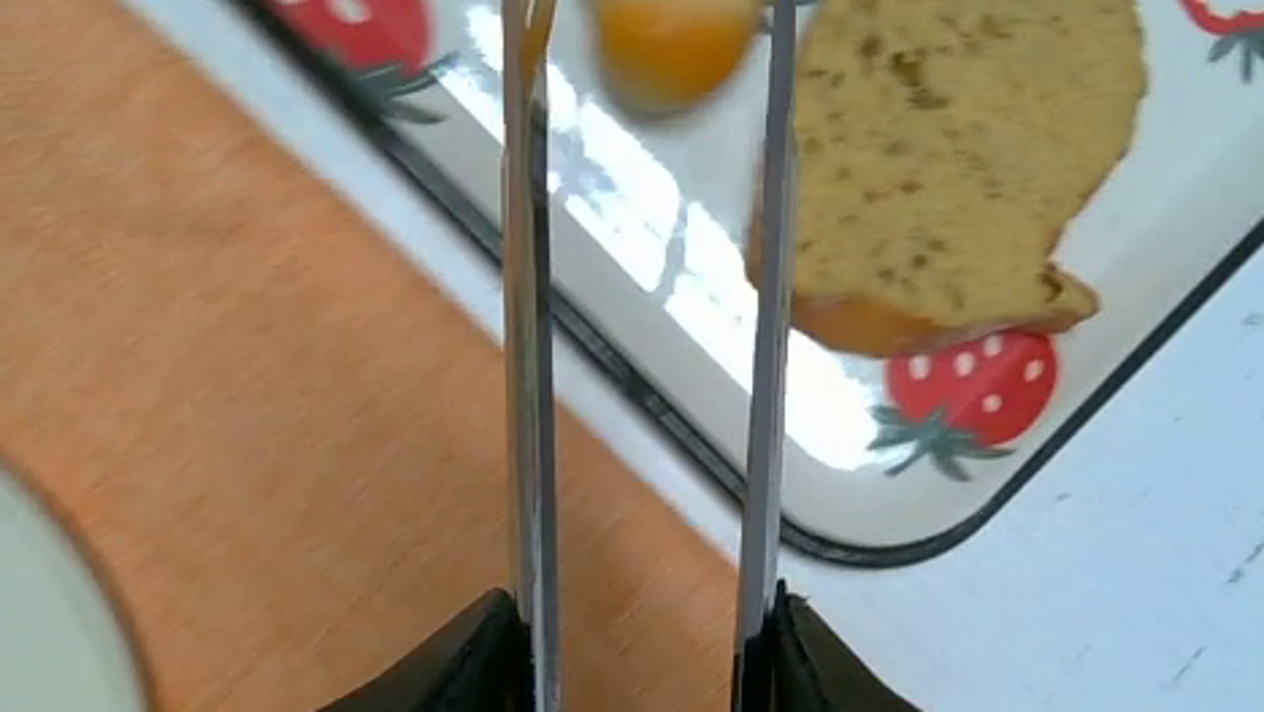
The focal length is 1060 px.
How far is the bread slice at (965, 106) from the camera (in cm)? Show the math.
Physical size ≈ 8.7 cm
Endpoints: (797, 106), (1138, 106)
Size in the image = 1138 - 797 = 341 px
Depth = focal length × physical size / size in the image = 1060 × 8.7 / 341 = 27.0 cm
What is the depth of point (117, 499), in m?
0.269
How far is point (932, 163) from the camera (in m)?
0.263
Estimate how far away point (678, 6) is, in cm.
25.0
